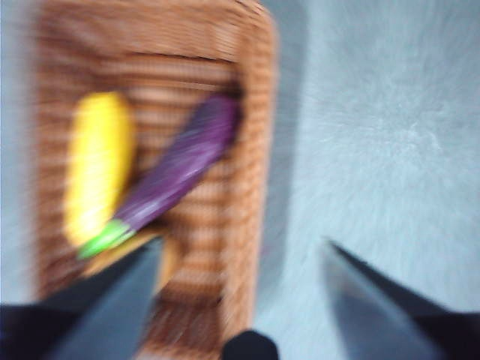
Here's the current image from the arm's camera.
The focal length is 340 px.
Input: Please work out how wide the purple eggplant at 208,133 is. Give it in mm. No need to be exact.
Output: 31
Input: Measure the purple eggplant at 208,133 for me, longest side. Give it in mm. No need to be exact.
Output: 146
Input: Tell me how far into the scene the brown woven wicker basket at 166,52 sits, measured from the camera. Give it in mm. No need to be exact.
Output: 289
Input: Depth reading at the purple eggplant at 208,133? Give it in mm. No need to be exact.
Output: 255
